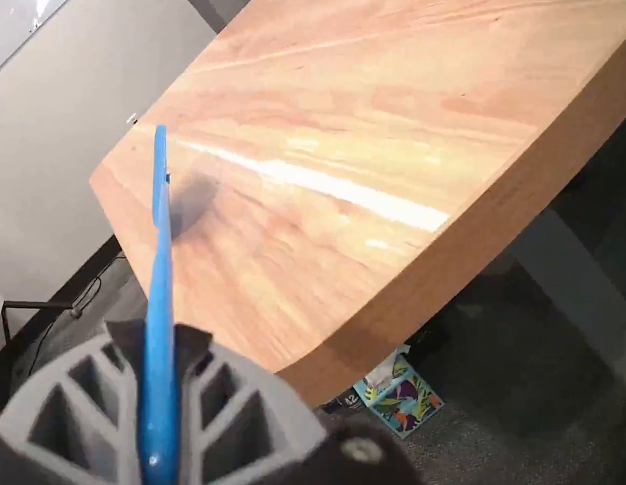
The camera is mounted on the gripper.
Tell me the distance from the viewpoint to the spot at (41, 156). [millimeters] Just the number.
2578
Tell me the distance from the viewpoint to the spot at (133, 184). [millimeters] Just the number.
705
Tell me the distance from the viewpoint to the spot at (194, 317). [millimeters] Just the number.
351
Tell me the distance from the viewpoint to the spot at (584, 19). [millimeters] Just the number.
302
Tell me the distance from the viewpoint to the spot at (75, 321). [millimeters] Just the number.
2589
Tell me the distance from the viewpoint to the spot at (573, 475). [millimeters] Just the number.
866
